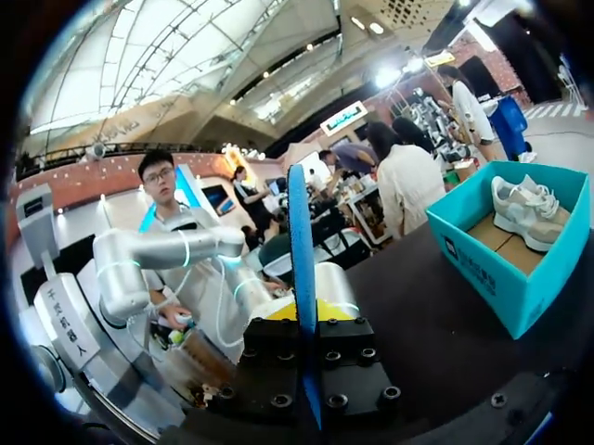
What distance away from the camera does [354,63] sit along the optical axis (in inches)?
184.20

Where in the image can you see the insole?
[300,241]

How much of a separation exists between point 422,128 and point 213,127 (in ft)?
19.14

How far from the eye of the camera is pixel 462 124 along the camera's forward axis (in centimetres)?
311.3

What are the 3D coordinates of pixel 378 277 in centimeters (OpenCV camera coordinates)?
(21.9, 16.0, 59.0)

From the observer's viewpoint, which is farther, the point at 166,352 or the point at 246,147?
the point at 246,147

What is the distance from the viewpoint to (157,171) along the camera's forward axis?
0.63 m

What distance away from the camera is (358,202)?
2530mm

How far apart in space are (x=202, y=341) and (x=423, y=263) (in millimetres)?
2021

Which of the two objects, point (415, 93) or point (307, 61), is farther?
point (307, 61)

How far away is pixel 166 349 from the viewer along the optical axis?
1392 millimetres

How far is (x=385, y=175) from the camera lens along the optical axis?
1000 mm

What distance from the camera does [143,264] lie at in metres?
0.35

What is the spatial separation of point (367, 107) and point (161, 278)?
24.811ft

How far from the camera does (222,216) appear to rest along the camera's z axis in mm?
3904

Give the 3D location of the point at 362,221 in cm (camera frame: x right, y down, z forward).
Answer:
(69.1, -9.1, 252.2)

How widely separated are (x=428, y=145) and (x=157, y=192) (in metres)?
1.83

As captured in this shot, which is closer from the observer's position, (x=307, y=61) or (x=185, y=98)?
(x=185, y=98)
